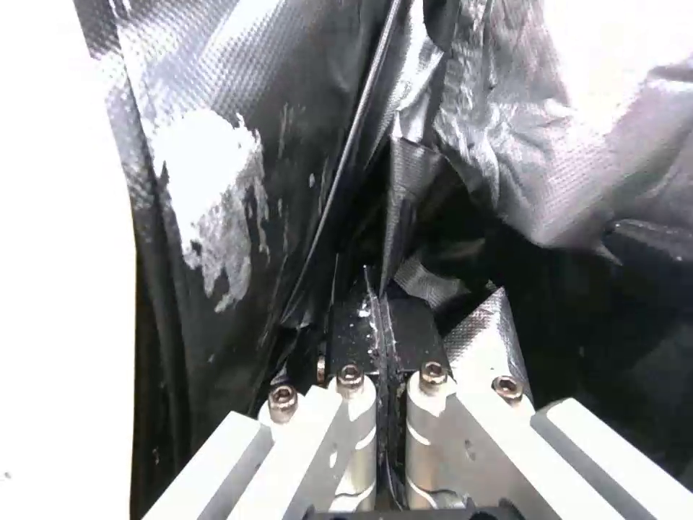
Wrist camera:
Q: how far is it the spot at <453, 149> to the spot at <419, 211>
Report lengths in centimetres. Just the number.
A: 2.1
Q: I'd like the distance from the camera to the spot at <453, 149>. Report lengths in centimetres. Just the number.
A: 12.7
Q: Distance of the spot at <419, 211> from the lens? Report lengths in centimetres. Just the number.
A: 13.3
